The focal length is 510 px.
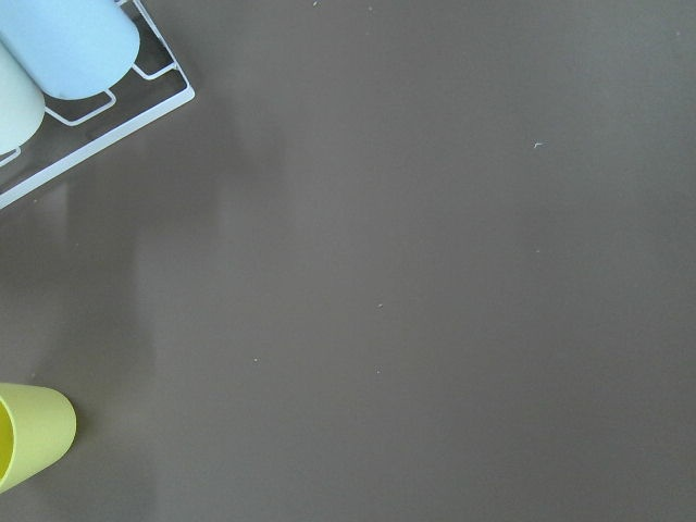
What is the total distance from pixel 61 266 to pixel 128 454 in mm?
152

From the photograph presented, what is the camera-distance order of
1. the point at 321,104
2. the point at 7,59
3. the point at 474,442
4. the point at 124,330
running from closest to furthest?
the point at 7,59
the point at 474,442
the point at 124,330
the point at 321,104

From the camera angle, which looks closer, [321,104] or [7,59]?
[7,59]

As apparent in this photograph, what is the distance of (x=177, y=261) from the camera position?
38.8 centimetres

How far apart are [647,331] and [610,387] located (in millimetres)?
50

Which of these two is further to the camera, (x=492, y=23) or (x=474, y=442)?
(x=492, y=23)

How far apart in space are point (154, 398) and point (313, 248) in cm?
16.0

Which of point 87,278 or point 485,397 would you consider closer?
point 485,397

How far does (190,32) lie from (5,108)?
171 mm

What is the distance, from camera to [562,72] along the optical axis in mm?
403

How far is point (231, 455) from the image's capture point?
1.186ft

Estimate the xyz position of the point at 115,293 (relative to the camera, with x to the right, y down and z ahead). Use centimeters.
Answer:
(-17.7, 2.2, 38.6)

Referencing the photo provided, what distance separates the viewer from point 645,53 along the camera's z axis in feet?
1.323

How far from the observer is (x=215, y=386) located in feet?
1.215

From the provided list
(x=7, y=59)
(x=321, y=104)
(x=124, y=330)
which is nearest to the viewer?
(x=7, y=59)

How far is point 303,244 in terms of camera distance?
1.268 ft

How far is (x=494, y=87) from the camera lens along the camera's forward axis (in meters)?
0.403

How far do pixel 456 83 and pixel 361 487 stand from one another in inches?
12.41

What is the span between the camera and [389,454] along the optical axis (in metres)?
0.357

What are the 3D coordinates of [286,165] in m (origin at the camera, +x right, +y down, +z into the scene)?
(-0.049, -0.077, 0.398)

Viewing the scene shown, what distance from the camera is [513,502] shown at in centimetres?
34.8

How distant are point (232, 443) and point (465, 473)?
16.7 centimetres

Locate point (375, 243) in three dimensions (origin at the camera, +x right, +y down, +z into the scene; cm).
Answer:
(2.1, -1.6, 38.4)
